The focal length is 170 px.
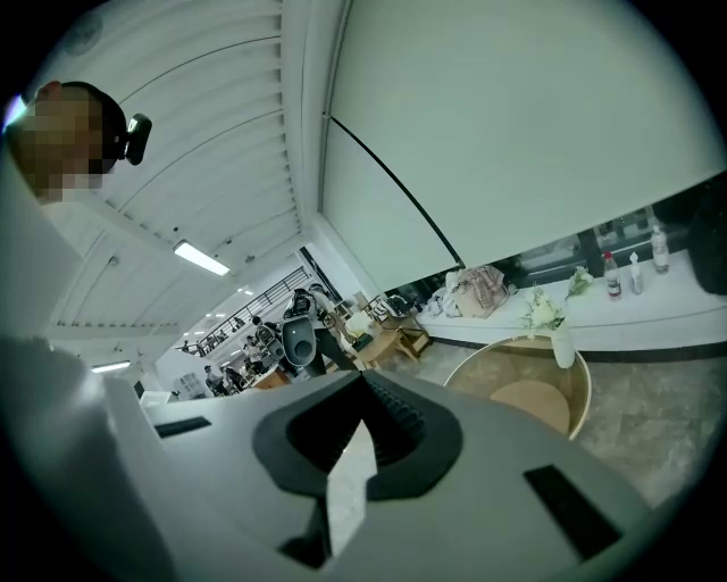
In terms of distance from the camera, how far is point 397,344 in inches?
70.16

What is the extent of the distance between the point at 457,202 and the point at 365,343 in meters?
1.794

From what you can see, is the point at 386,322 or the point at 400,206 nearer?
the point at 400,206

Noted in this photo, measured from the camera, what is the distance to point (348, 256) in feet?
9.766

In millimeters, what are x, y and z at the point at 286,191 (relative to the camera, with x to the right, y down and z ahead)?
(-1226, -1531, 2394)

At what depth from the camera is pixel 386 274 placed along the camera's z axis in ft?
8.022

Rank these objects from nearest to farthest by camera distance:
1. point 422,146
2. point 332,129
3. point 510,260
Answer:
1. point 422,146
2. point 510,260
3. point 332,129

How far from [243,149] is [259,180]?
1.805ft

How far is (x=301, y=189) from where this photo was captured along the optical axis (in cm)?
226.2

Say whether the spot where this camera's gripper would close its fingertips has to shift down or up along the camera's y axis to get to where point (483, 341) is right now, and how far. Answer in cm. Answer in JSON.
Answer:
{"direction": "down", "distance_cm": 40.8}

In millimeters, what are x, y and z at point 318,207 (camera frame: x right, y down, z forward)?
(-810, -1438, 2864)

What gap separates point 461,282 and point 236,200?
2776 mm

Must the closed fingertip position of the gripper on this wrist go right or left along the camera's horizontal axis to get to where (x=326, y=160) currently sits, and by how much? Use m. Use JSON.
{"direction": "left", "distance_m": 0.450}

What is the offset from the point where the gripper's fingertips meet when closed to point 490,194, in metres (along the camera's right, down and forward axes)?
(0.725, -0.579, 0.669)

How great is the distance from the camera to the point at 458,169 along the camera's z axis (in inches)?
32.71

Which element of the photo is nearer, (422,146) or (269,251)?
(422,146)

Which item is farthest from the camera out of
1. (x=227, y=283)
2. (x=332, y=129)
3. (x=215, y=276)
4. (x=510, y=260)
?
(x=227, y=283)

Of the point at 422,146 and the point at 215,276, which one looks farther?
the point at 215,276

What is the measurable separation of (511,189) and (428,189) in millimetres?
561

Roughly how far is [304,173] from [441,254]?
6.371 feet

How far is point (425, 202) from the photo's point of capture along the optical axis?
46.82 inches

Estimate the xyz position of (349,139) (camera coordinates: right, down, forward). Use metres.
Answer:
(-0.135, -1.381, 1.301)

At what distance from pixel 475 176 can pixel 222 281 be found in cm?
442.4

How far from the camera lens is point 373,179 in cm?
144.5

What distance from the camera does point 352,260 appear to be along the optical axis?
9.777 feet

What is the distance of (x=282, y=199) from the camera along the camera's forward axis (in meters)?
2.494

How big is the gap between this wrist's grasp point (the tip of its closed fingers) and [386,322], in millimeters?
2025
